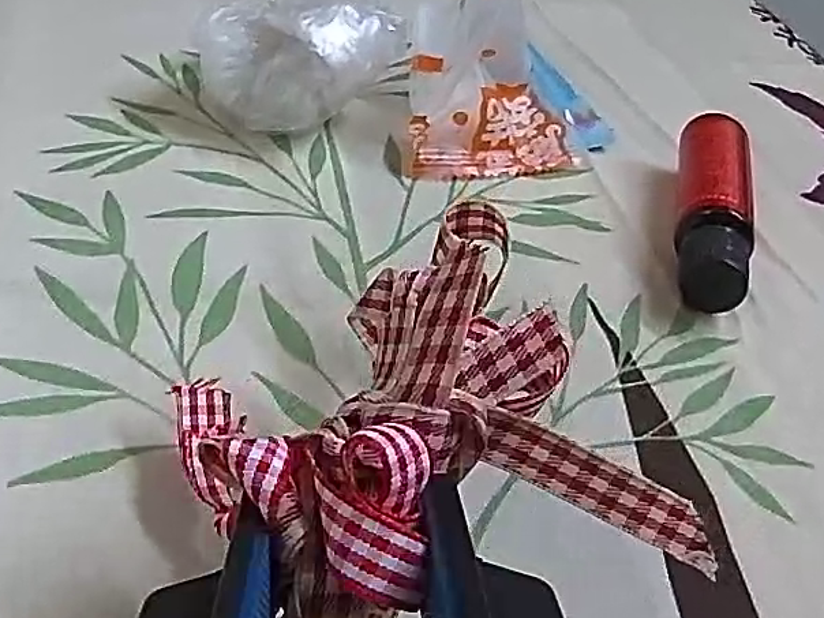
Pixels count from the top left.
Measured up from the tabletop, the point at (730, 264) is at 17 mm.
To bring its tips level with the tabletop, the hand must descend 23 mm.
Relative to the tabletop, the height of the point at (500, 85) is 21 mm.
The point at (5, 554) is 0 mm above the tabletop.
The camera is 140 mm above the tabletop.
